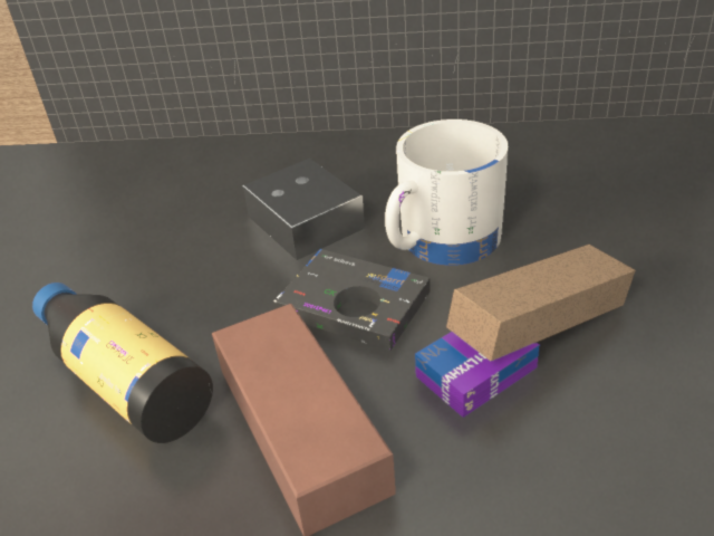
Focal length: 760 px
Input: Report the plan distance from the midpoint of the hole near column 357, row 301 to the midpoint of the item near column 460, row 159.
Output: 4.8 in
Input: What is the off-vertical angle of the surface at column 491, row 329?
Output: 13°
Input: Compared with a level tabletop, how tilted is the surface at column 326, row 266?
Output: 0°
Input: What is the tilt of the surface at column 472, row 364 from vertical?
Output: 90°
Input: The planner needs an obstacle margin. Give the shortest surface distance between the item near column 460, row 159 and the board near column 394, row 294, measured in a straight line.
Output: 0.6 in
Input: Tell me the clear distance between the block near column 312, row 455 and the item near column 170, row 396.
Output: 0.5 in
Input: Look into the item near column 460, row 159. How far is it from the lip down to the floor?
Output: 3.1 in
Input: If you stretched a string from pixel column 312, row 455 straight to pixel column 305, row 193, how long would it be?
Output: 10.8 in
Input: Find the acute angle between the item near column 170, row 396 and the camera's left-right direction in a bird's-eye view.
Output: 43°
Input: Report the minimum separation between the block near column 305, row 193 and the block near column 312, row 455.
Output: 3.8 in
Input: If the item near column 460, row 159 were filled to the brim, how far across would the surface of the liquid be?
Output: 2.9 in
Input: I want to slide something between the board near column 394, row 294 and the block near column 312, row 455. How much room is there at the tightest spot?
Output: 0.8 in
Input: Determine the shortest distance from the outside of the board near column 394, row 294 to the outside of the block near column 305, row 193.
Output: 0.6 in
